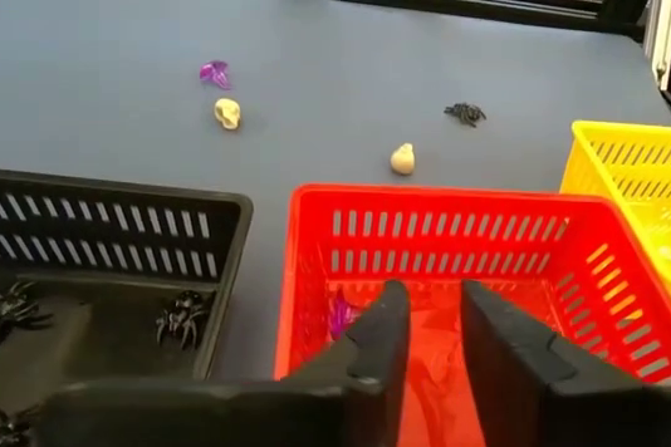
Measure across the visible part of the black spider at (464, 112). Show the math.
Physical size ≈ 2.8 cm
Edges: (450, 105), (480, 120)
Size in the image = √((480 - 450)² + (120 - 105)²) = 34 px
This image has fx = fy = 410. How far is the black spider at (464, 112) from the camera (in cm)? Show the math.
Depth = focal length × physical size / size in the image = 410 × 2.8 / 34 = 33.8 cm
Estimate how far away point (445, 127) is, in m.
0.31
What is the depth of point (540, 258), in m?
0.22
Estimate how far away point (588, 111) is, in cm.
35.9
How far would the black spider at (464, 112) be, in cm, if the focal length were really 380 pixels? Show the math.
Depth = focal length × physical size / size in the image = 380 × 2.8 / 34 = 31.3 cm
